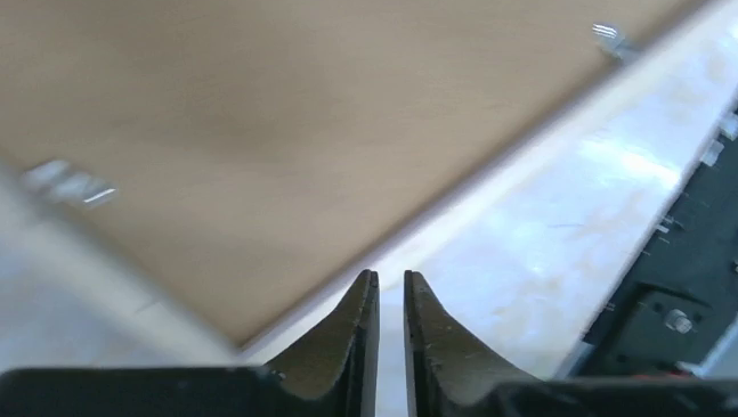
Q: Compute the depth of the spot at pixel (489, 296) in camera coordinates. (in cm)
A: ~26.1 cm
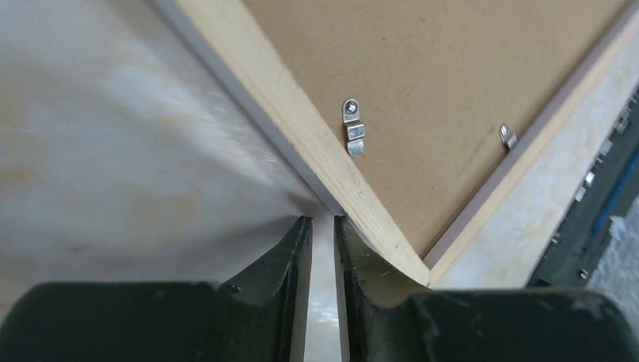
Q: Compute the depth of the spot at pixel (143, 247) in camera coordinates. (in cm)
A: ~11.9 cm
